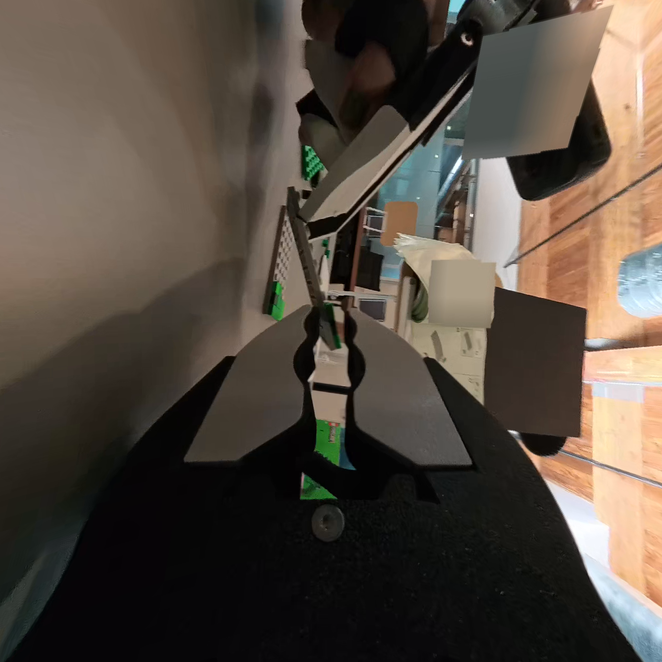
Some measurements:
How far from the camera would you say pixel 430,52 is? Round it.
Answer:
Roughly 11 centimeters from the viewpoint.
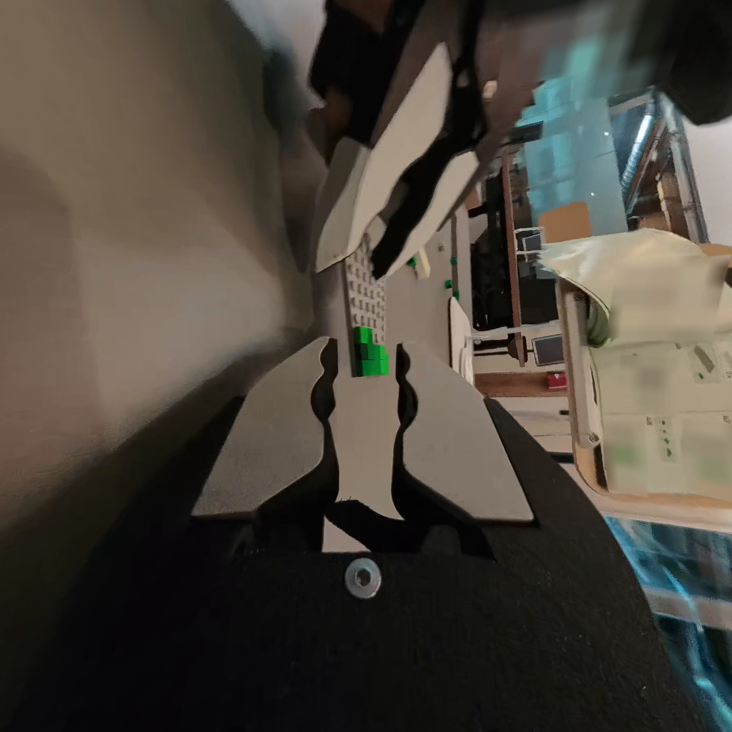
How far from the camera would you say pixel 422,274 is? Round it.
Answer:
Roughly 33 centimeters from the viewpoint.
